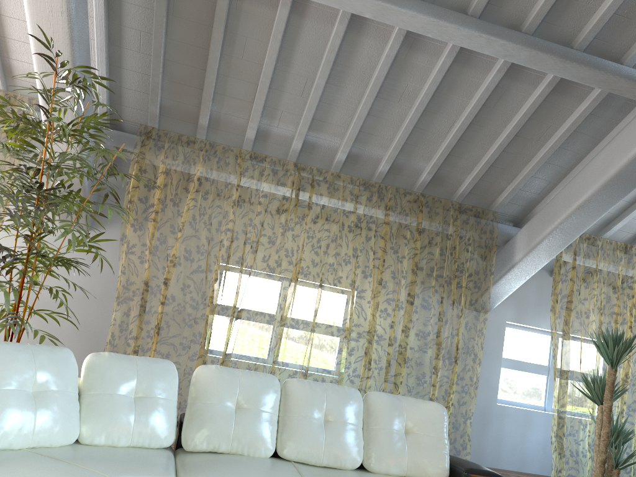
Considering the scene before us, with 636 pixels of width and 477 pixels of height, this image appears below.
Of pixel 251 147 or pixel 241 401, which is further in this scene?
pixel 251 147

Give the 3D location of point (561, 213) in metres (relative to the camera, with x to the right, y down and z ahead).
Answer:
(2.15, -0.22, 4.86)

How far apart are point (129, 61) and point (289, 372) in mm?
7021

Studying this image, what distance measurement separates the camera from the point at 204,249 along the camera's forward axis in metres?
10.9

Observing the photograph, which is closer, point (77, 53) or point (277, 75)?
point (77, 53)

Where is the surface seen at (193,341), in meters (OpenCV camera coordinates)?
(-2.35, 1.94, 10.41)

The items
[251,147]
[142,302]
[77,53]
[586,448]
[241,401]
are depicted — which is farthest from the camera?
[142,302]

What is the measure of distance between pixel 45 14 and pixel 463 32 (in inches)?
107

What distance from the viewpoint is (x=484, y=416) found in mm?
6084

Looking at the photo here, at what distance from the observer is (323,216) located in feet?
36.2

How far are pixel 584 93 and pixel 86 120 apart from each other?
3748 mm

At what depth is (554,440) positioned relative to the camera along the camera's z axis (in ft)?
31.4

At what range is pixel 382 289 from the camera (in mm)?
10771

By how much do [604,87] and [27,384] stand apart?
163 inches

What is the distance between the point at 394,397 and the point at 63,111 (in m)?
3.16

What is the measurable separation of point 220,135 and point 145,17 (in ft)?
4.03

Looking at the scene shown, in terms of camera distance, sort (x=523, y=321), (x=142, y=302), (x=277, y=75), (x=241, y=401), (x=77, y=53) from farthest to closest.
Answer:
1. (x=142, y=302)
2. (x=523, y=321)
3. (x=277, y=75)
4. (x=77, y=53)
5. (x=241, y=401)

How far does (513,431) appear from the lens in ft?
20.1

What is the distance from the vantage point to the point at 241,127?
494 cm

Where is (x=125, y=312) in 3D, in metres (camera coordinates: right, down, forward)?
(-3.68, 1.41, 10.53)

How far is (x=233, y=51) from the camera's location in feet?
14.1

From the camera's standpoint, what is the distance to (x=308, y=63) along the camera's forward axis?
4351 millimetres

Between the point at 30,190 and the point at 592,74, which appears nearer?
the point at 30,190
